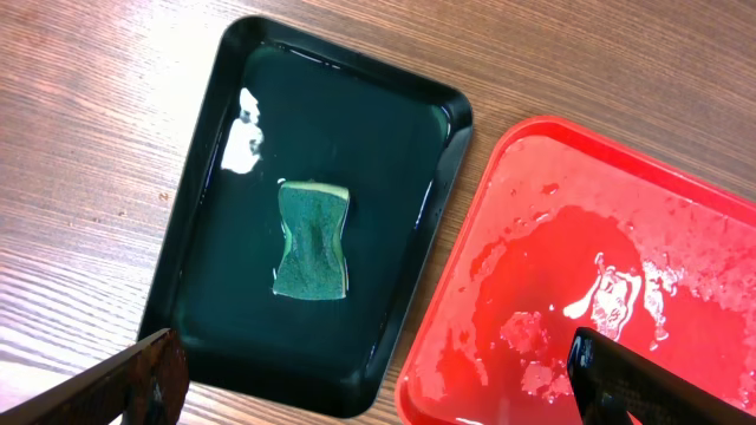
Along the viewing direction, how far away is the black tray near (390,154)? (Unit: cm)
31.5

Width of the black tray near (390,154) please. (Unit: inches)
7.7

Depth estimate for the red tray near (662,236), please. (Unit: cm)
34.8

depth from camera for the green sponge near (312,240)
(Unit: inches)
11.5

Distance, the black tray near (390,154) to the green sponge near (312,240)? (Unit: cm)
9.4

